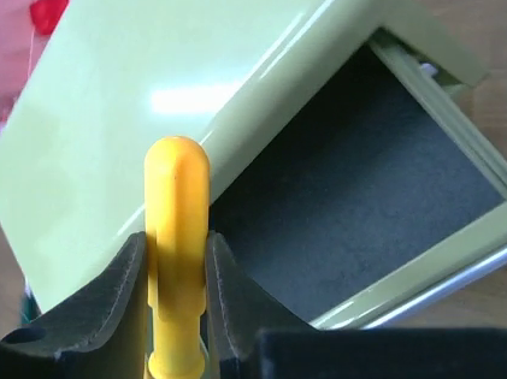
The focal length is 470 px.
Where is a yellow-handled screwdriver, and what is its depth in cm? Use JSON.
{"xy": [175, 161], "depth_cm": 12.6}
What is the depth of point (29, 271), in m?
0.316
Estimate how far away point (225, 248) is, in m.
0.130
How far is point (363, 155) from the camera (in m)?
0.274
